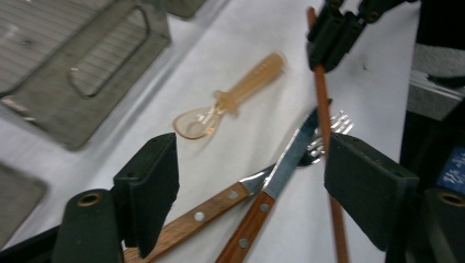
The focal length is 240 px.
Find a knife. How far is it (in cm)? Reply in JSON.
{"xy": [242, 242], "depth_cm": 15.4}
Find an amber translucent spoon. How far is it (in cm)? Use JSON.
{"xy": [194, 124], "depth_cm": 20.8}
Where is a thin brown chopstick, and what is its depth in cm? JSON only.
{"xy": [318, 70], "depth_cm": 17.4}
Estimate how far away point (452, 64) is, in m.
1.050
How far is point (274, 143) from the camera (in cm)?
20.2
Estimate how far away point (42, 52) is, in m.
0.238
